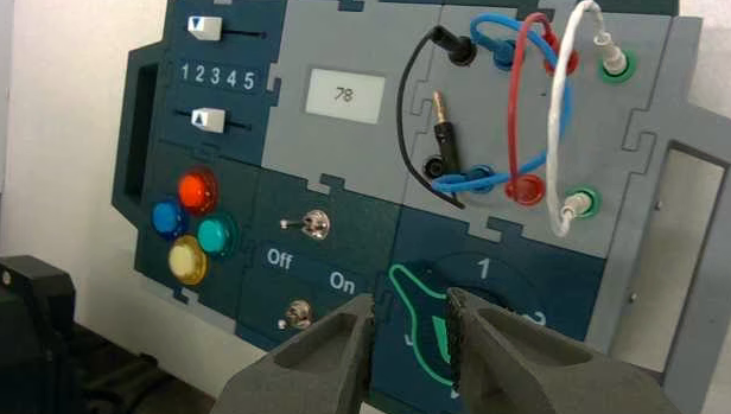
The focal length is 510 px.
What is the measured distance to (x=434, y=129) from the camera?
23.8 cm

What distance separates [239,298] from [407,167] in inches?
5.64

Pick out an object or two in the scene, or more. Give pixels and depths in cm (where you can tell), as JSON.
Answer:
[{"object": "blue wire", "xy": [493, 19]}, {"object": "green knob", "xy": [415, 329], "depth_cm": 22.9}, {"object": "red lead", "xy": [515, 86]}]

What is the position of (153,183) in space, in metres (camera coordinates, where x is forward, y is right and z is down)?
(0.358, -0.148, -0.017)

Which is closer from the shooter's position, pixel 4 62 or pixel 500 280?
pixel 500 280

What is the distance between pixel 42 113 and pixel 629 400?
0.688 metres

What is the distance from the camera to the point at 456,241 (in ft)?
0.789

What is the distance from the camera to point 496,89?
230 millimetres

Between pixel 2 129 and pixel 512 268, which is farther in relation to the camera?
pixel 2 129

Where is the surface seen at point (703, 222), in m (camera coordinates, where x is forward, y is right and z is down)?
(0.256, 0.176, 0.008)

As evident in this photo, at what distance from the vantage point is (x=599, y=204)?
0.206m

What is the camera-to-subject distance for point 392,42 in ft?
0.844

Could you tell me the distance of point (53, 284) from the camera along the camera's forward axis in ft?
1.290

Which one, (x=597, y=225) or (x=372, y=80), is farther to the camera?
(x=372, y=80)

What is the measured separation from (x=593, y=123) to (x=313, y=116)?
0.146m

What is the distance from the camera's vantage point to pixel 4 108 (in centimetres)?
64.1

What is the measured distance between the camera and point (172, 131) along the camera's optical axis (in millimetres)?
346

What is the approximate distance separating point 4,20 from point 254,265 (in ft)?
1.806
